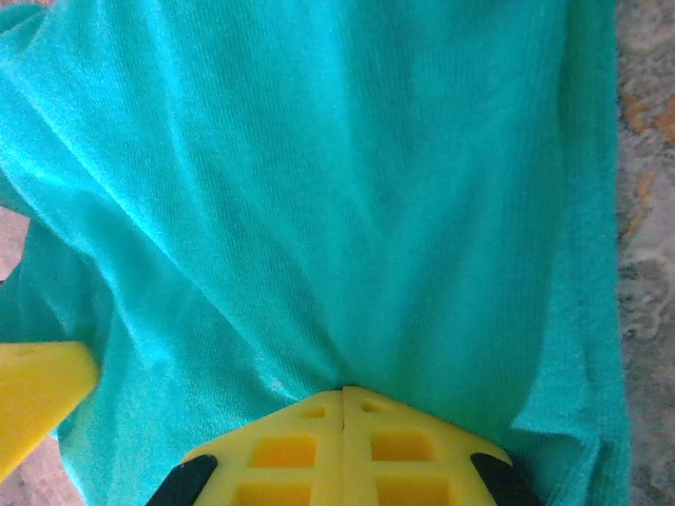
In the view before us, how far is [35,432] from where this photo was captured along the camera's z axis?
11.4 cm

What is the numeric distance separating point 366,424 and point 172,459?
3.04 inches

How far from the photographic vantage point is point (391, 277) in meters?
0.079

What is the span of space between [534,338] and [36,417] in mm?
130

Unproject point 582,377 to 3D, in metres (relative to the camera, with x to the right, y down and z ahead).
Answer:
(0.036, 0.019, 0.061)

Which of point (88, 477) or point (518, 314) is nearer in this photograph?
point (518, 314)

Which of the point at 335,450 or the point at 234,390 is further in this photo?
the point at 234,390

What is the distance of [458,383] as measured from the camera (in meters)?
0.074

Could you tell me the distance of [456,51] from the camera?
0.212 feet

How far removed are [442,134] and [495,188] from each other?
0.043 feet

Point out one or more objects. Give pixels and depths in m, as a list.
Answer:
- teal t-shirt [316,190]: 0.085 m
- marbled table [645,158]: 0.053 m

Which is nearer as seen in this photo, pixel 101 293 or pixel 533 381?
pixel 533 381

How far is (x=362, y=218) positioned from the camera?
8.0 cm

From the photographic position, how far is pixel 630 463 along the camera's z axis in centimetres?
6.1

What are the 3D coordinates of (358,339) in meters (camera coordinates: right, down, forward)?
(0.004, 0.018, 0.085)

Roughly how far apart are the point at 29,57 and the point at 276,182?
3.44 inches

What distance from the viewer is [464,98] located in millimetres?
66

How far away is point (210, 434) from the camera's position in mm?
109
